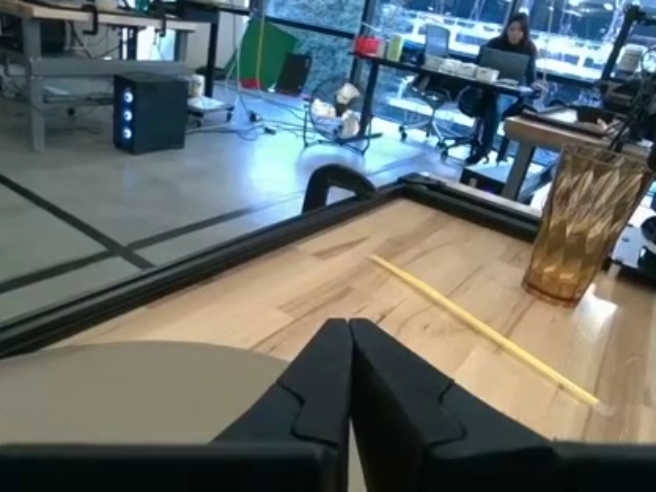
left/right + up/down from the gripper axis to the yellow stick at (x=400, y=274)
right 91 millimeters, down 148 millimeters
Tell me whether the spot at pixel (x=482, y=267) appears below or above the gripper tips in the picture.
above
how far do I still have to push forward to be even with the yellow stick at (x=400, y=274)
409 millimeters
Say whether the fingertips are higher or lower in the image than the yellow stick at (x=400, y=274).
lower
